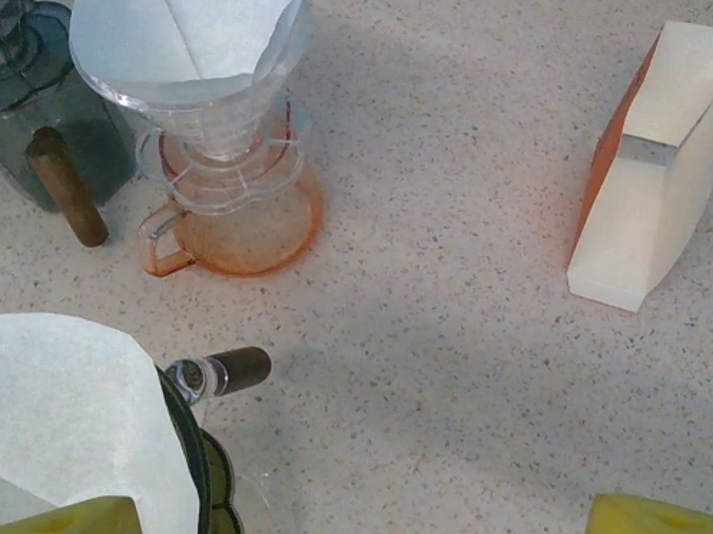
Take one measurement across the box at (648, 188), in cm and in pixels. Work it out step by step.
Actual size ≈ 16.9 cm
Edge pixels: (611, 305), (701, 25)
Size in the image = √((701 - 611)² + (305 - 25)²) = 294 px
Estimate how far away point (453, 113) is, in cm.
43.8
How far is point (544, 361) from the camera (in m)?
0.354
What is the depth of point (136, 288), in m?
0.377
